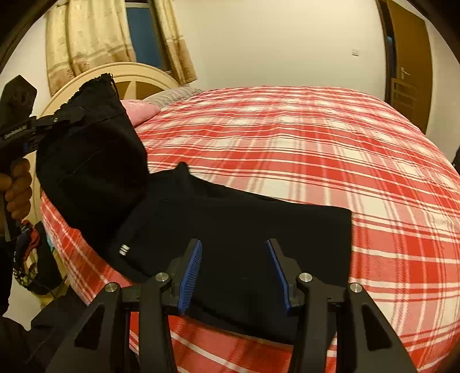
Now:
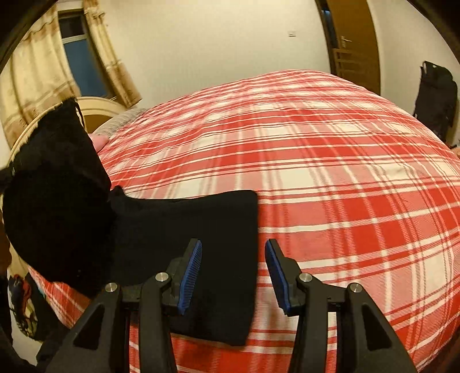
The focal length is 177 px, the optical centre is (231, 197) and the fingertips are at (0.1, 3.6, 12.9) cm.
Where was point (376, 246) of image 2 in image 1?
[421, 279]
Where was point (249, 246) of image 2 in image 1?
[343, 260]
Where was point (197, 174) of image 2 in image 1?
[283, 176]
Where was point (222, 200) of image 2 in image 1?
[320, 211]
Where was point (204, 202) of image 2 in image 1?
[298, 208]
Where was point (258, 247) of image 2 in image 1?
[349, 263]
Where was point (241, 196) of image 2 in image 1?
[340, 213]
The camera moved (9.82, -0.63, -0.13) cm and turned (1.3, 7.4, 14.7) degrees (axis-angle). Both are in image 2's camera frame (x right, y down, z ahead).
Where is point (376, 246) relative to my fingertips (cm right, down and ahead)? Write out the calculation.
Same point in image 1: (421, 279)
Lens distortion: too large to triangulate
Depth ≈ 13.4 cm
Right of the camera ≈ 15.2 cm
Down from the camera ≈ 5.1 cm
From the fingertips = (right, down, depth) − fingertips = (15.2, 5.1, 13.4) − (0.1, 3.6, 12.9) = (15.1, 1.5, 0.5) cm
Is that point where the fingertips would close? no
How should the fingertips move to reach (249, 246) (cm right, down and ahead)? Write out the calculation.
Same point in image 1: (343, 260)
Lens distortion: too large to triangulate
Depth ≈ 17.3 cm
Right of the camera = (x − centre x) × depth ÷ focal length = (249 − 231) × 17.3 ÷ 177 = 1.8 cm
Down from the camera = (y − centre y) × depth ÷ focal length = (246 − 197) × 17.3 ÷ 177 = 4.8 cm
From the fingertips = (right, down, depth) − fingertips = (1.8, 4.8, 17.3) − (0.1, 3.6, 12.9) = (1.7, 1.2, 4.4) cm
Is that point where the fingertips would close? no
